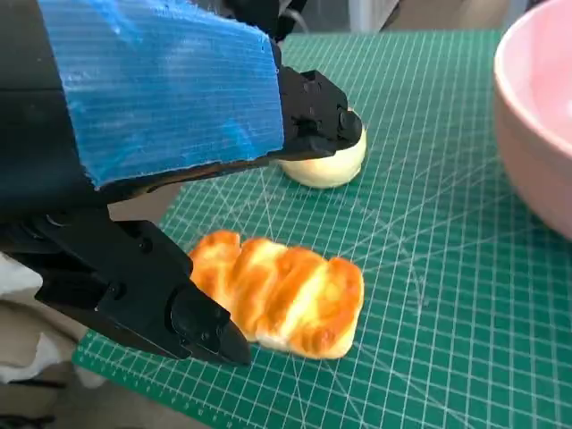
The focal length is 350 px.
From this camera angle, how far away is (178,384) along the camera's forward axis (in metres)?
0.210

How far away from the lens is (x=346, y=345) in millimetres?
181

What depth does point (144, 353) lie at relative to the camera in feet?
0.743

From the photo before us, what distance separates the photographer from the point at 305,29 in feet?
4.852

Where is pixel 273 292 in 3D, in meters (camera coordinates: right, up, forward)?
(-0.007, -0.041, 0.191)

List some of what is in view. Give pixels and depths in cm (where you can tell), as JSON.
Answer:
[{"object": "round bun", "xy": [326, 161]}, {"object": "long braided bread", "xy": [281, 293], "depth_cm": 18.8}]

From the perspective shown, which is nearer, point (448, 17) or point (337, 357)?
point (337, 357)

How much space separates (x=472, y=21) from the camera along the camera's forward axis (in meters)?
1.594

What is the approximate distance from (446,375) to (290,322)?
89 mm

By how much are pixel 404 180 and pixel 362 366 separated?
145mm

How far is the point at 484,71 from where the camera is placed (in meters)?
0.334

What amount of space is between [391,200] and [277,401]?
0.517ft

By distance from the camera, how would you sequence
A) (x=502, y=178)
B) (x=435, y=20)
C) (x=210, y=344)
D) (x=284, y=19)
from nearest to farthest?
1. (x=210, y=344)
2. (x=502, y=178)
3. (x=284, y=19)
4. (x=435, y=20)

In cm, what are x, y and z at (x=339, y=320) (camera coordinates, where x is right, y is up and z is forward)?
(2.8, -5.4, 18.1)

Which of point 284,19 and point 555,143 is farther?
point 284,19

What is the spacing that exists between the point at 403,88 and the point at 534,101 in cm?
11.9

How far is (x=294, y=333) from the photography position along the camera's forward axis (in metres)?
0.181

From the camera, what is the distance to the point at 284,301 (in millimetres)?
184
